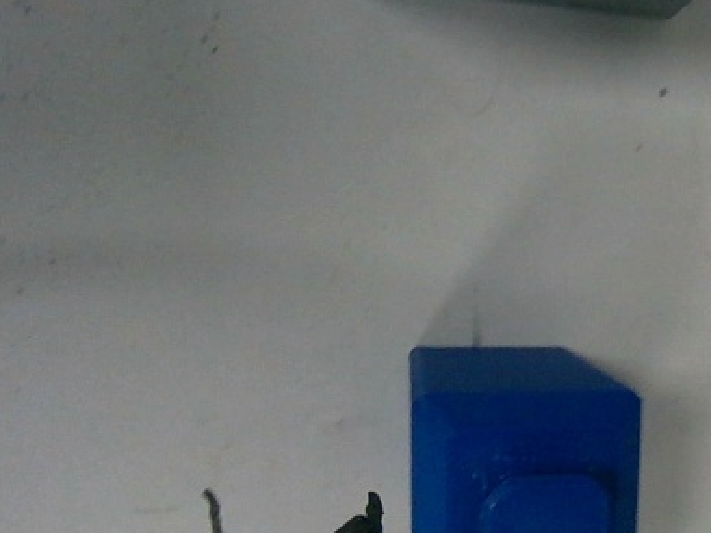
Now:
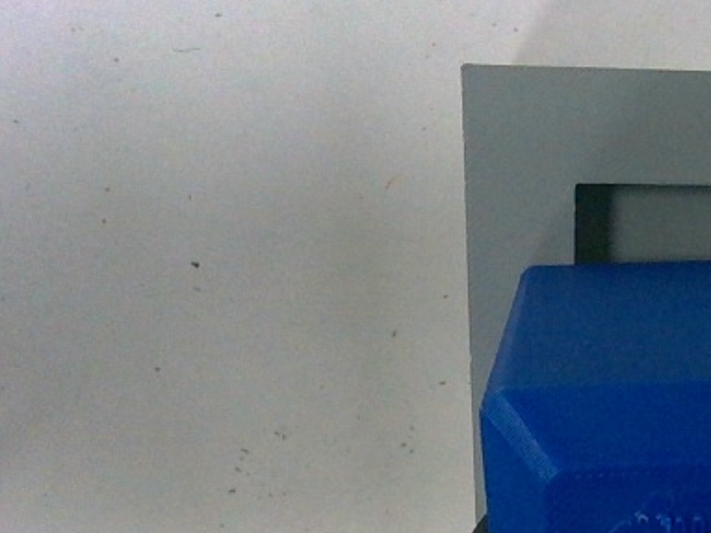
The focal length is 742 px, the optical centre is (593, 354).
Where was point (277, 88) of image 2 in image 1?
out of view
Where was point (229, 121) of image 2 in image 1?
out of view
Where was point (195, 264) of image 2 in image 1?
out of view
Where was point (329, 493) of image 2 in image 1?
[97, 95]
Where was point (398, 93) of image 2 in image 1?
out of view
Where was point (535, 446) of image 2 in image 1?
moved
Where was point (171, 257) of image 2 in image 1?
out of view
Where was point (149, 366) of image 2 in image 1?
out of view
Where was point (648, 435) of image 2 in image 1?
moved
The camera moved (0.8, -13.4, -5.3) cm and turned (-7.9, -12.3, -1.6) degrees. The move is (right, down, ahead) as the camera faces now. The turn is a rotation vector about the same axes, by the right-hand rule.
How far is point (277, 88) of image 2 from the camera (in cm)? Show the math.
Same point in image 1: out of view, so can't triangulate
Estimated depth ≈ 20.2 cm
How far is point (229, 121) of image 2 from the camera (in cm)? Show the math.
Same point in image 1: out of view, so can't triangulate
Estimated depth ≈ 20.4 cm
